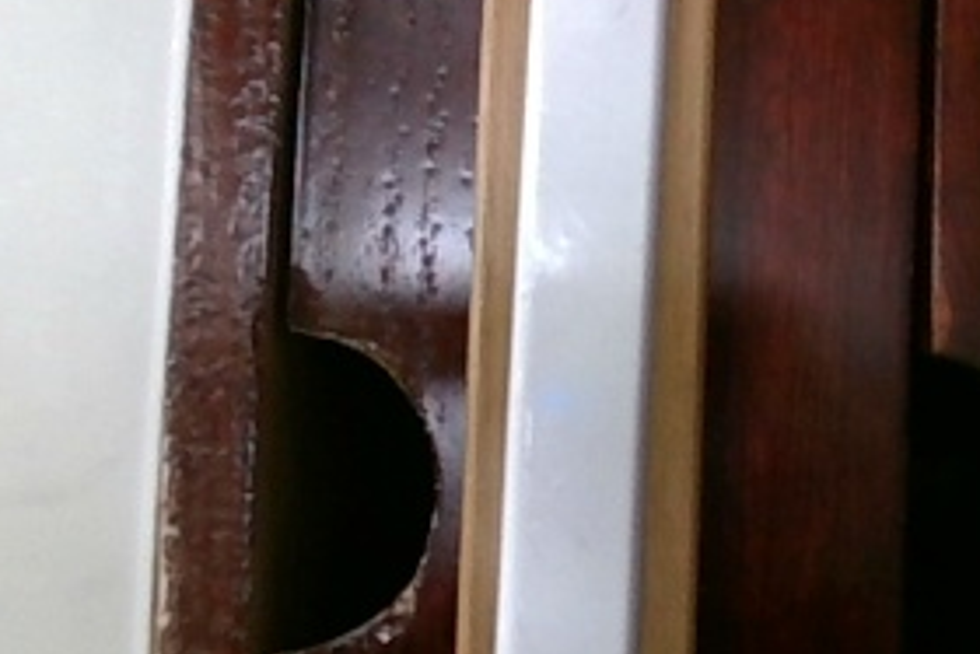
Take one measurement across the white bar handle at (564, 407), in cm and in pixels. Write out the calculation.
Actual span: about 1.4 cm
Edge pixels: (511, 405), (644, 411)
Span in the image = sqrt((644 - 511)^2 + (411 - 405)^2) = 133 px
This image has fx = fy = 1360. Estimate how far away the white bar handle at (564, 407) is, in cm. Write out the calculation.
Depth = focal length * actual span / span in the image = 1360 * 1.4 / 133 = 14.3 cm
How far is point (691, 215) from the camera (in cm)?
16.0
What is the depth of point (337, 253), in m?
0.173
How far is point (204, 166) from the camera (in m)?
0.174
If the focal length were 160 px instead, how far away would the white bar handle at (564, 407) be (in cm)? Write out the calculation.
Depth = focal length * actual span / span in the image = 160 * 1.4 / 133 = 1.7 cm
